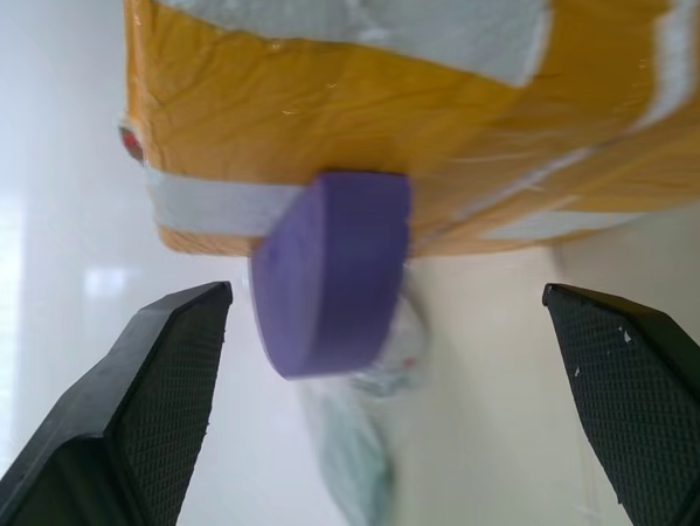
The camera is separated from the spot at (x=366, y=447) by 40.6 cm.
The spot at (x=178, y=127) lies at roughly 7.8 cm from the camera.
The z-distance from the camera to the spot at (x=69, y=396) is 6.2 cm.
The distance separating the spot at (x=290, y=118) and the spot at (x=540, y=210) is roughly 10.1 cm.
